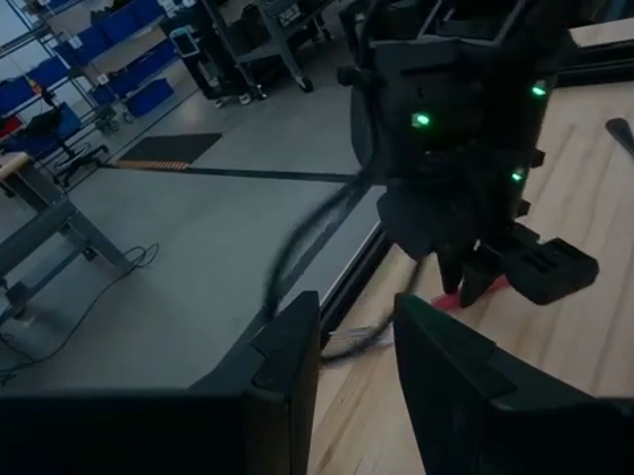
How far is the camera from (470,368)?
6.7 cm

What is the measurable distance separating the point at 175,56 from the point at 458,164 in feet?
19.38

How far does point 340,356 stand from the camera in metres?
0.41

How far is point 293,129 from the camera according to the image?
3102 millimetres

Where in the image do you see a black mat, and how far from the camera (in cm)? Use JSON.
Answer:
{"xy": [167, 147], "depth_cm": 404.2}

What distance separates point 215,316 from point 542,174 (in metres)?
1.67

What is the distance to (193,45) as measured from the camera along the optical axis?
391.9 centimetres

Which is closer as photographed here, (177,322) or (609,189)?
(609,189)

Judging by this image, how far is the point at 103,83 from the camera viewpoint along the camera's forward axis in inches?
194.35

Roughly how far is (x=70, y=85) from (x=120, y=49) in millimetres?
745

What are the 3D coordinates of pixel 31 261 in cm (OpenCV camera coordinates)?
(-186.3, 16.0, 280.9)

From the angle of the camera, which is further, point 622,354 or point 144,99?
point 144,99

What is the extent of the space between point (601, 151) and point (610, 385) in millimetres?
280

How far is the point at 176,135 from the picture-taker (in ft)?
13.80

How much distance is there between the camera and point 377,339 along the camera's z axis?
0.40 meters

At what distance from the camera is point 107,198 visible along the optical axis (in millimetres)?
3724

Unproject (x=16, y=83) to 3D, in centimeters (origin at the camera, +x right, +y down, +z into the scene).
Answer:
(-305.9, -156.7, 440.2)

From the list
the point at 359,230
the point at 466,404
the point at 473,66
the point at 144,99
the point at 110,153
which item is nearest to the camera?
the point at 466,404
